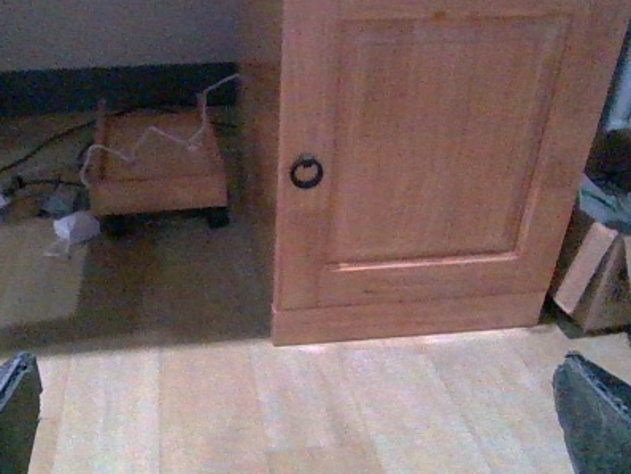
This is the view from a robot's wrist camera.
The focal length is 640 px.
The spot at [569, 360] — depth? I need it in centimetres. 10.3cm.
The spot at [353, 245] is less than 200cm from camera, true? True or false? True.
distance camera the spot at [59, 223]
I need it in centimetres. 120.6cm.
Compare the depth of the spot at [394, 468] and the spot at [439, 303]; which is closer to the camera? The spot at [394, 468].
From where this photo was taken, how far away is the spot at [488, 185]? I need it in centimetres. 85.5cm.
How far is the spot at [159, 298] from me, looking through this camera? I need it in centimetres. 103.4cm.
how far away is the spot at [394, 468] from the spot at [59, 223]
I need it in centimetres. 80.1cm.
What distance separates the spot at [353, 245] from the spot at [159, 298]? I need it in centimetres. 36.8cm.
